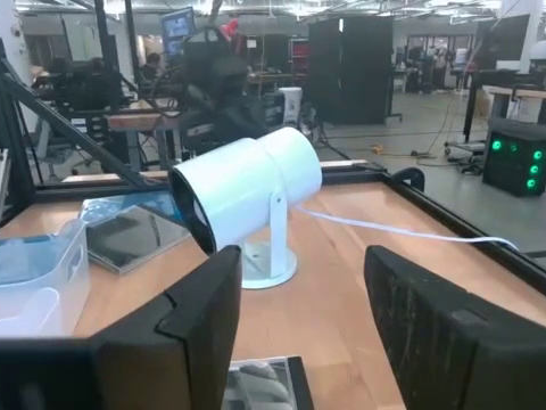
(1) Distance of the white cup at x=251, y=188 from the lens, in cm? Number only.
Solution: 38.2
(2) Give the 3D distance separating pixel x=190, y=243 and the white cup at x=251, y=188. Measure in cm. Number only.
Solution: 22.0
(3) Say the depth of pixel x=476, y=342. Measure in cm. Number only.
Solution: 6.0
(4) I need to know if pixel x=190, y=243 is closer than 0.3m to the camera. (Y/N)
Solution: N
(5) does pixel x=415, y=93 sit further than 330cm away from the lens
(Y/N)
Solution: Y
